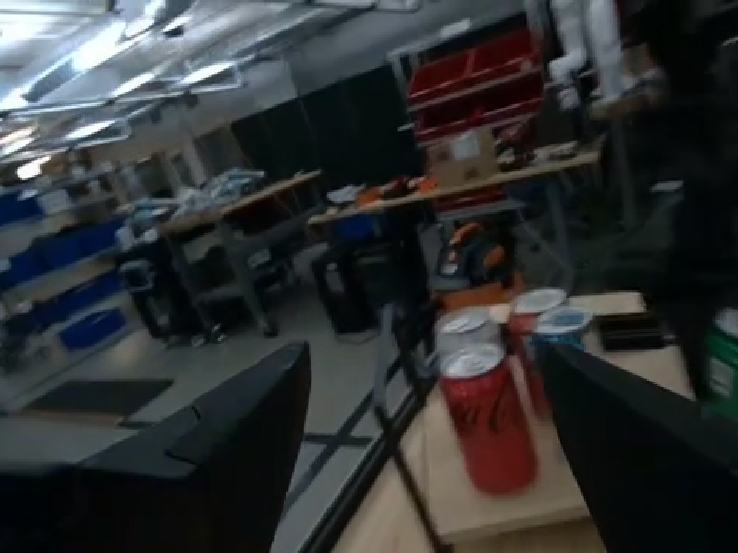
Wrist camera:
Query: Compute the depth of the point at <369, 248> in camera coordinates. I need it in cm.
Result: 324
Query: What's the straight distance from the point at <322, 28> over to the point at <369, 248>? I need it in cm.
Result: 289
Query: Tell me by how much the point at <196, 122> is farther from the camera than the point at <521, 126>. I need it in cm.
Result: 240
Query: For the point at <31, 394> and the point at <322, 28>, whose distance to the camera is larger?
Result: point at <322, 28>
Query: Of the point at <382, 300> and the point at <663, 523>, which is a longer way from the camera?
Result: point at <382, 300>
